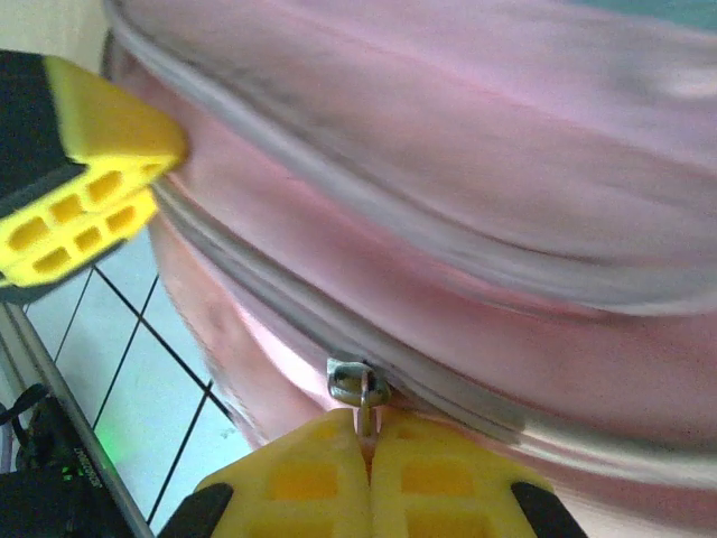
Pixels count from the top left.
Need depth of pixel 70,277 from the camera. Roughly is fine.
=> 14 cm
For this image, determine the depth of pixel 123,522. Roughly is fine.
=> 30 cm
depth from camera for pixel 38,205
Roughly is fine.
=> 11 cm
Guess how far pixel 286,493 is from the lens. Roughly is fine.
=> 7 cm
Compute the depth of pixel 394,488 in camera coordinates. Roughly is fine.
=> 6 cm
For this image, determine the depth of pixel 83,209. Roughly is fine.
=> 12 cm
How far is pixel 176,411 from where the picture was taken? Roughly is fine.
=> 29 cm
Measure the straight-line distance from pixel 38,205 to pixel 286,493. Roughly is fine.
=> 10 cm
